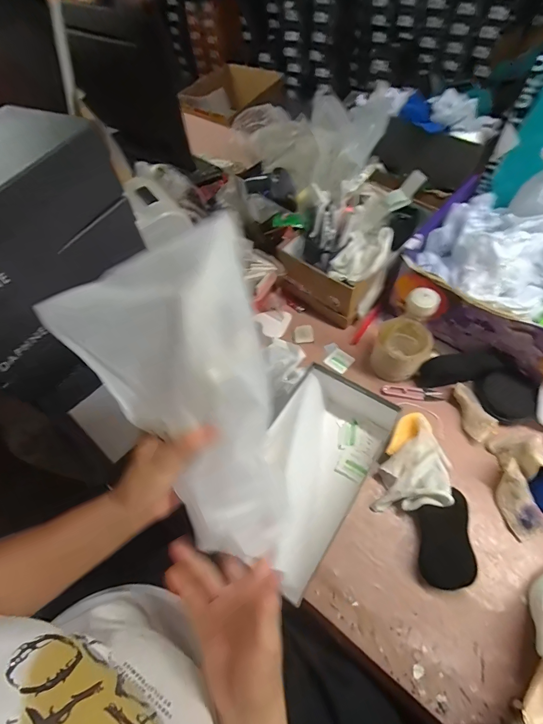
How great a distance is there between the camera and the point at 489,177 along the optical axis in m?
0.704

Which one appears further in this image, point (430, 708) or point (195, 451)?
point (430, 708)

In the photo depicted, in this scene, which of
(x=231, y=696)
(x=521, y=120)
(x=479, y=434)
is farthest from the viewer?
(x=521, y=120)

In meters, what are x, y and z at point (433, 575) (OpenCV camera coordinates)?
(0.223, 0.293, 0.482)

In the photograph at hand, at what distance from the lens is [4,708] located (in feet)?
0.650

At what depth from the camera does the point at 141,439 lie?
346 millimetres

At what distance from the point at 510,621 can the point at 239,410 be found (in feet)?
1.504

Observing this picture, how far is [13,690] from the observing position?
0.207 m

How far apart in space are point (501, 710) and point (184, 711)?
0.373 m

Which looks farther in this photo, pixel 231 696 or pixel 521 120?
pixel 521 120

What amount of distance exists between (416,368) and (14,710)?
601 millimetres

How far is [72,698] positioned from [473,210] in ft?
2.610

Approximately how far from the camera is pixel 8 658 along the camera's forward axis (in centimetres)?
22.3

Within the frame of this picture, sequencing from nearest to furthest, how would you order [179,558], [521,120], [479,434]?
[179,558], [479,434], [521,120]

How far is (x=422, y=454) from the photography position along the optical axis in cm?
54.0

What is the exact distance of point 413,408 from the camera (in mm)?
612

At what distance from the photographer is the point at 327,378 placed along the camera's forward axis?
59.7cm

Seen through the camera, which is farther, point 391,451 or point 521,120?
point 521,120

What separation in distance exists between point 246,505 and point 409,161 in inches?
33.39

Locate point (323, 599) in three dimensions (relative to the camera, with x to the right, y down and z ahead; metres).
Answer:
(0.070, 0.319, 0.472)

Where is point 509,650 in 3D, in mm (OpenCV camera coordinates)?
(295, 357, 435)

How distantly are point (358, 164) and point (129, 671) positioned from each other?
31.40 inches

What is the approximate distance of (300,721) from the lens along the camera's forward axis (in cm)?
41.9
